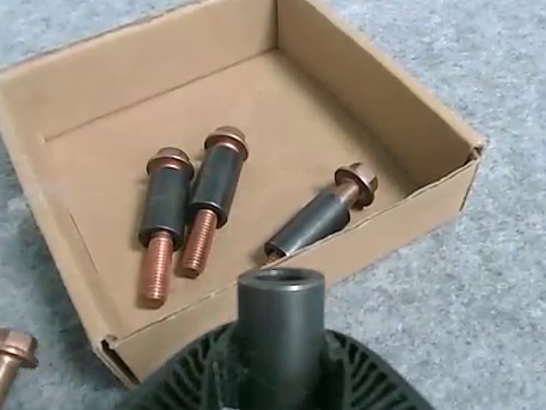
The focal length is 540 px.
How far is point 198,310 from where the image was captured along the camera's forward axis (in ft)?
0.56

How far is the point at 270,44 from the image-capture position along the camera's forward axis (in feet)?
1.00

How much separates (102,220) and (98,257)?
2.0cm

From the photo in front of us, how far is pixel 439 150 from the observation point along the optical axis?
0.22 meters

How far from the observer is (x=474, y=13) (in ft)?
1.07

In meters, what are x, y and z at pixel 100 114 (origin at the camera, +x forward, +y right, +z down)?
(0.282, -0.086, -0.045)

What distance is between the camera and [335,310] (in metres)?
0.20

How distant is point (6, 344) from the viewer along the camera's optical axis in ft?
0.62

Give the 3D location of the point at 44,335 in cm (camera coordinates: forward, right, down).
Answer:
(20.6, -8.5, 4.9)

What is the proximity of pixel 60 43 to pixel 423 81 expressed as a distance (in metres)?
0.21

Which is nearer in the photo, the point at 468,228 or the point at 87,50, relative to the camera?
the point at 468,228

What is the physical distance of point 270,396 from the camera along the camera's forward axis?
112 mm

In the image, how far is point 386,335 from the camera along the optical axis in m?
0.19

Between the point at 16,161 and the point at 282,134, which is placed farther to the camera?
the point at 282,134

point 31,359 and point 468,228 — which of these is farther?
point 468,228

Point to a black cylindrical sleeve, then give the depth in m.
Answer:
(281, 301), 0.111 m

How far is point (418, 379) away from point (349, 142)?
0.12 meters

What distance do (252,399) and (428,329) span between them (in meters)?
0.10
